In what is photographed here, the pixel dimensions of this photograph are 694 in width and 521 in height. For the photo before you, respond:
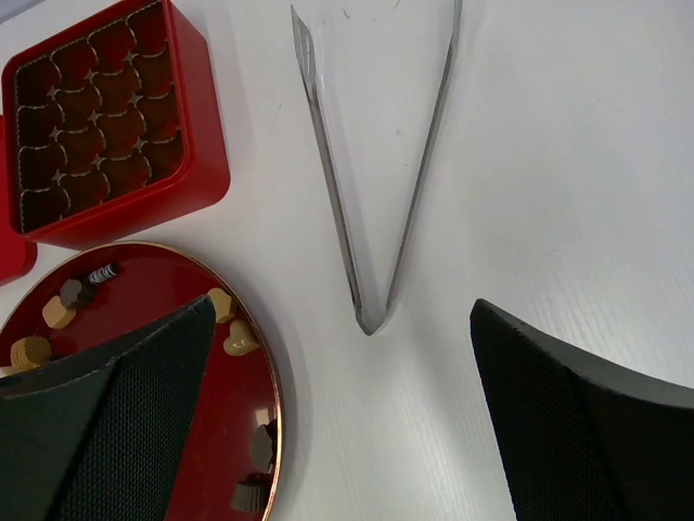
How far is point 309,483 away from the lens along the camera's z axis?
307 mm

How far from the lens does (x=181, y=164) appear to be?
0.315 meters

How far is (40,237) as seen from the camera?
0.353m

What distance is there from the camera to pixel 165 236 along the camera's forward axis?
0.379 metres

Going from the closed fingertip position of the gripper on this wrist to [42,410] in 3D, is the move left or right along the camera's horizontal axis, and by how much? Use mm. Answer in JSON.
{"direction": "left", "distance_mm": 46}

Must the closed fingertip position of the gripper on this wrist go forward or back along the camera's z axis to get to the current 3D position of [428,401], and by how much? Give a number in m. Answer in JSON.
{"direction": "forward", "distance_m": 0.145}

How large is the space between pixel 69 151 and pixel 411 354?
0.344 meters

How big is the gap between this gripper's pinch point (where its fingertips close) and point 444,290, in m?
0.170

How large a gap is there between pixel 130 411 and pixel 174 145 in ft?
0.972

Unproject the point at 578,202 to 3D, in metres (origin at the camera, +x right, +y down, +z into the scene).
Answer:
(0.158, -0.039, 0.289)

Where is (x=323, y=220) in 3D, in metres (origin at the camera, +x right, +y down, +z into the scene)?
(-0.020, -0.031, 0.339)

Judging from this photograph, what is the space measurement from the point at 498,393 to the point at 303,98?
311mm

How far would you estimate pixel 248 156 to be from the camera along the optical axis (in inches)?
14.55

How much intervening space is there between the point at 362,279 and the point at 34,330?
31.6 cm

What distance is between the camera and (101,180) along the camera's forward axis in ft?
1.185

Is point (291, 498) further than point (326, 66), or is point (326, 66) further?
point (326, 66)

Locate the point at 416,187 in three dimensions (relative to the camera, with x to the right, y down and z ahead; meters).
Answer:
(0.051, -0.055, 0.321)

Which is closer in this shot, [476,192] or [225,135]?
[476,192]

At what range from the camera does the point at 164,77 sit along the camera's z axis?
36.1 centimetres

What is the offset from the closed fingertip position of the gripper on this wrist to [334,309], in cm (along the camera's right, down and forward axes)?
(-0.8, 2.0, 17.5)

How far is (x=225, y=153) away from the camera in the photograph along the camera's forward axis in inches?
14.63

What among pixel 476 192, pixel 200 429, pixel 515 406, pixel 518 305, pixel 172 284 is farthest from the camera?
pixel 172 284

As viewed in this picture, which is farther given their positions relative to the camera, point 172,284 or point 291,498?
point 172,284

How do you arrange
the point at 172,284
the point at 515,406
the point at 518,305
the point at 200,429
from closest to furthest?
the point at 515,406
the point at 518,305
the point at 200,429
the point at 172,284

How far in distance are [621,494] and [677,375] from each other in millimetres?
244

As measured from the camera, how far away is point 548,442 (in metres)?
0.093

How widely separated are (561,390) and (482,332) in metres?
0.052
